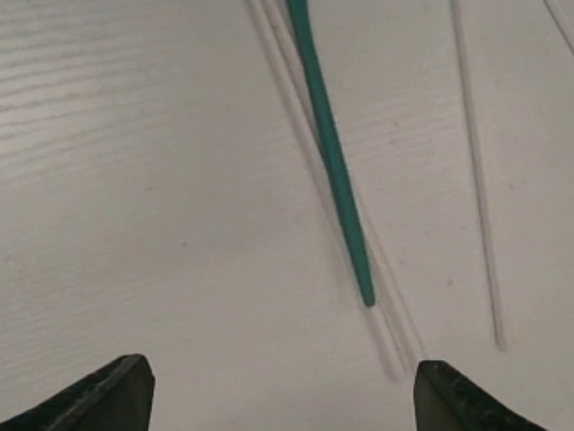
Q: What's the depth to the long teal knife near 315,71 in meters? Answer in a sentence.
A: It's roughly 0.297m from the lens.
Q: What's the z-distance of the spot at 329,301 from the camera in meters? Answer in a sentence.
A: The camera is 0.293m from the spot at 329,301.
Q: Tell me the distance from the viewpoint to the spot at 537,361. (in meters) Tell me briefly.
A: Close to 0.313m.
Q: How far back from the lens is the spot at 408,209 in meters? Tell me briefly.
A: 0.304m or so.
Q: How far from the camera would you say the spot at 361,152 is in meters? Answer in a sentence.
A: It's about 0.301m away.
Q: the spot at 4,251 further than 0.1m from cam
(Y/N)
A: Y
